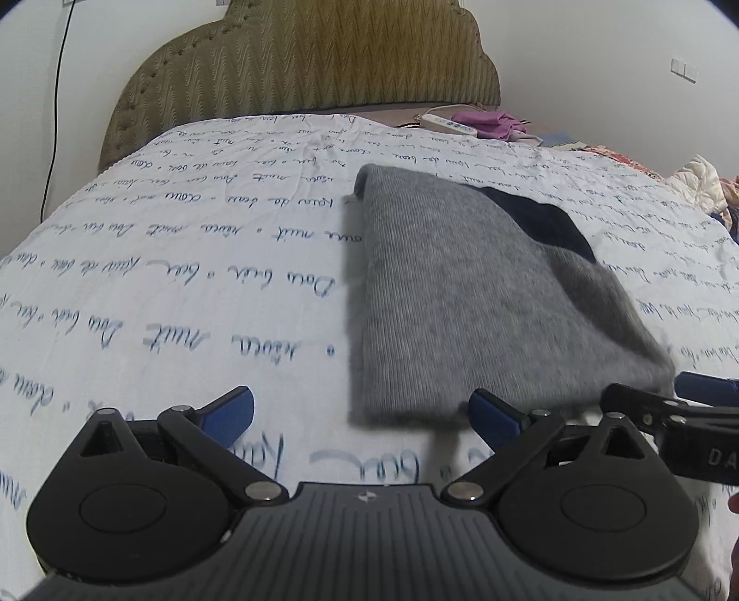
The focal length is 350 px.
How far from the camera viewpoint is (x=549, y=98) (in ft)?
5.233

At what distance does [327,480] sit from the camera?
0.459 feet

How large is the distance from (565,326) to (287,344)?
0.169m

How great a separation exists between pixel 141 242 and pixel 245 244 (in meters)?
0.108

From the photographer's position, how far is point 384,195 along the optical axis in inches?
9.82

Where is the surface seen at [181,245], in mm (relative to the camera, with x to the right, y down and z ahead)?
(-160, -57, 270)

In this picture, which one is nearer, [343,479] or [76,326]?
[343,479]

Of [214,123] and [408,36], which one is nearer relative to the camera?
[214,123]

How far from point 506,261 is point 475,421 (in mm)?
137

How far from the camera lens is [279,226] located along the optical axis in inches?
11.96

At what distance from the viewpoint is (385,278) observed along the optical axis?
19.5 cm

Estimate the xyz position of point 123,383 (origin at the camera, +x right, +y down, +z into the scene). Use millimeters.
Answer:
(-140, 42, 162)

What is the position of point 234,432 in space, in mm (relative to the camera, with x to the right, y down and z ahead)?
(-49, 47, 120)

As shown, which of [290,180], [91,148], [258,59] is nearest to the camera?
[290,180]

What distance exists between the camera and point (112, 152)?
2.082 feet

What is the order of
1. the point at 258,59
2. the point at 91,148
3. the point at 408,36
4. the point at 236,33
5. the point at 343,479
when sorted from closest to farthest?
the point at 343,479 < the point at 91,148 < the point at 236,33 < the point at 258,59 < the point at 408,36

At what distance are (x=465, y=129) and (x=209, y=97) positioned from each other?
732 millimetres

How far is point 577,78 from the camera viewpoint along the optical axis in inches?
54.70

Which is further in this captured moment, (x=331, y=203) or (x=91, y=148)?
(x=91, y=148)

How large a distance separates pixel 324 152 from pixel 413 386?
0.439 meters

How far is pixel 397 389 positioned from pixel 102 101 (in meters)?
0.960

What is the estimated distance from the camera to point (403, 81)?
1208 mm

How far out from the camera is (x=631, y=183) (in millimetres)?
562
